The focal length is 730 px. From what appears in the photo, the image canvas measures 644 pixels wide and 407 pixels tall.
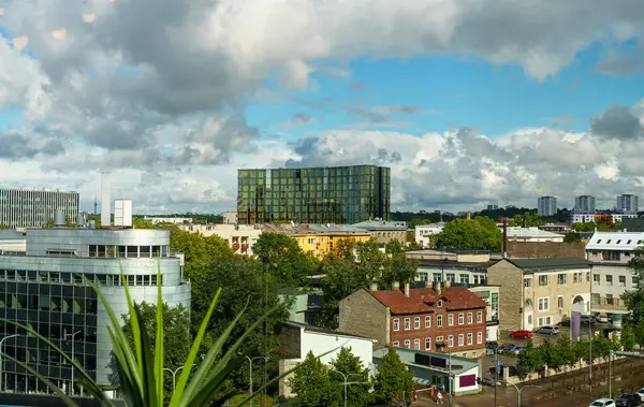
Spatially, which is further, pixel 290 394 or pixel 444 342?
pixel 444 342

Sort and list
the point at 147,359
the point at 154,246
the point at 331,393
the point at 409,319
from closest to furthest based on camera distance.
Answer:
1. the point at 147,359
2. the point at 331,393
3. the point at 154,246
4. the point at 409,319

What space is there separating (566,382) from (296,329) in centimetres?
2660

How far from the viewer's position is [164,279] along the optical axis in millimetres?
62406

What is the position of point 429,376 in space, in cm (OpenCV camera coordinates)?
(985, 1578, 6625)

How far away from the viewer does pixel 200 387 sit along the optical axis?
1350 cm

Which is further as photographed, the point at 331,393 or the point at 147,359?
the point at 331,393

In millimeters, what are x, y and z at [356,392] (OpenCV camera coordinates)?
(2595, 14055, 53969)

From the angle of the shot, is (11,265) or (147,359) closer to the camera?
(147,359)

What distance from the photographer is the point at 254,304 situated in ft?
231

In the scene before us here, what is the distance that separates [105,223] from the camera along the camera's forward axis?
72562 mm

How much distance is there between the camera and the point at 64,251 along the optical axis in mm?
65188

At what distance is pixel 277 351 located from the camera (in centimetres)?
6831

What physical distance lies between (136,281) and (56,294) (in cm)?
769

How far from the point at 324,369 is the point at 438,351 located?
2375 centimetres

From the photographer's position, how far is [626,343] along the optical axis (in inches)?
3017

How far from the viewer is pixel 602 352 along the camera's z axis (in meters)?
75.8

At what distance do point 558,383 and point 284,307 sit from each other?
2711cm

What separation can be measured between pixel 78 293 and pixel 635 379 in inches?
2135

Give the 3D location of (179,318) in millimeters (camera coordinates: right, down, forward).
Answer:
(-11593, 9362, 59125)

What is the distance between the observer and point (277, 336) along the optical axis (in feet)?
228

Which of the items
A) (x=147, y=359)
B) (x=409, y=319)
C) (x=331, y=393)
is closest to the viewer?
(x=147, y=359)

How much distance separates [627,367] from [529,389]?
18.4m
